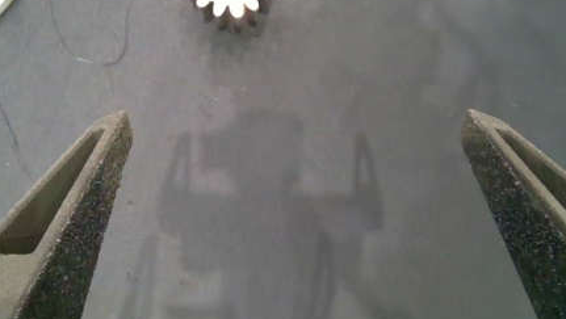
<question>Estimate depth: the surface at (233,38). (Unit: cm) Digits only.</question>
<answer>24.6</answer>
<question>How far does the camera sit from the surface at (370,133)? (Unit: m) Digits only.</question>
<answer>0.256</answer>
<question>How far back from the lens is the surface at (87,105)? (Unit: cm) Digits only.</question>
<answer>24.4</answer>
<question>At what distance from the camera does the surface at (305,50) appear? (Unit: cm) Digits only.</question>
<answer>24.9</answer>
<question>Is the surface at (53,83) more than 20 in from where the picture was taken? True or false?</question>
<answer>false</answer>
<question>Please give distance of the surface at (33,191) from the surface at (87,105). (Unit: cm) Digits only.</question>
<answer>16.9</answer>
